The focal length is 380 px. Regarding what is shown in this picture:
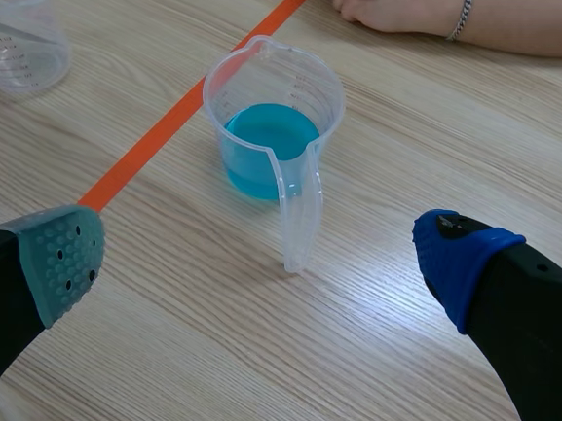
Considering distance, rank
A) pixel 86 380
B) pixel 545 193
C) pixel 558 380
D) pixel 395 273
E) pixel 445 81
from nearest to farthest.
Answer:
pixel 558 380 < pixel 86 380 < pixel 395 273 < pixel 545 193 < pixel 445 81

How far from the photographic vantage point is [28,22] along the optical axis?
291 mm

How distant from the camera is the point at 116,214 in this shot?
0.30m

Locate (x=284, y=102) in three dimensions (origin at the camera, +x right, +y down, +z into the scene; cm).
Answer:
(0.3, -8.7, 30.9)

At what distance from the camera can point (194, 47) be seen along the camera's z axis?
15.26 inches

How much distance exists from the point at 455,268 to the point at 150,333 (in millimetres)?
225

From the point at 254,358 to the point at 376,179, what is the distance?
177mm

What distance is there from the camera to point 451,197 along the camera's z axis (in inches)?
12.82

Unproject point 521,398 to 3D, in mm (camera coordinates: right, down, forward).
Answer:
(49, 38, 75)

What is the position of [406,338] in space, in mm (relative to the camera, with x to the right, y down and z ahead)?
(90, 93, 269)

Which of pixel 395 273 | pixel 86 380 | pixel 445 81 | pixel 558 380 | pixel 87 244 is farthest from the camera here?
pixel 445 81

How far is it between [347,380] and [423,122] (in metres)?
0.25

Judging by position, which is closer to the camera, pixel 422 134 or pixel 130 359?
pixel 130 359

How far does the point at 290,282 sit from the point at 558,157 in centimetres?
28.9

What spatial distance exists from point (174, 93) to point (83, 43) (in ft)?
0.37

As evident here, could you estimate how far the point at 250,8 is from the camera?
421 millimetres

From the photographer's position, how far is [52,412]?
0.24 metres

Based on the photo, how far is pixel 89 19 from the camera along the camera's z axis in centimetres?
39.6

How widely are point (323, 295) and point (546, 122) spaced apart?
0.30 meters

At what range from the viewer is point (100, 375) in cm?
24.7

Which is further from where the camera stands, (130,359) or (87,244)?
(130,359)

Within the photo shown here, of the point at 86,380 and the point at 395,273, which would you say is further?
the point at 395,273

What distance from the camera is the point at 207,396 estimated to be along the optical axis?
9.67 inches
